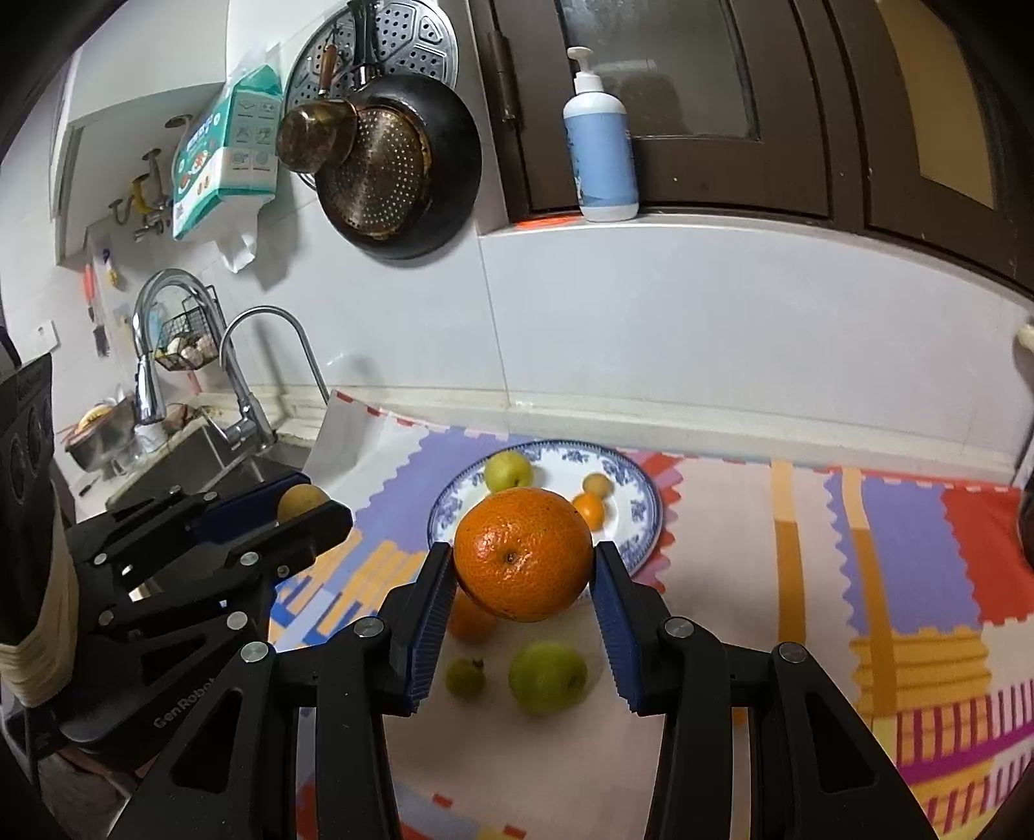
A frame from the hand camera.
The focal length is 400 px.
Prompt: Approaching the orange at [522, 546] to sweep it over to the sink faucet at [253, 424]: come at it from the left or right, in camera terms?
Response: right

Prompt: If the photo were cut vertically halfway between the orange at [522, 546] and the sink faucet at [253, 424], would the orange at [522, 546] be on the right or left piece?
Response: right

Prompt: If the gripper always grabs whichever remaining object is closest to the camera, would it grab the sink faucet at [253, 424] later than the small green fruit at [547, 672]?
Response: yes

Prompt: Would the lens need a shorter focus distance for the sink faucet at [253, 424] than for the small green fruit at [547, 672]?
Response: no

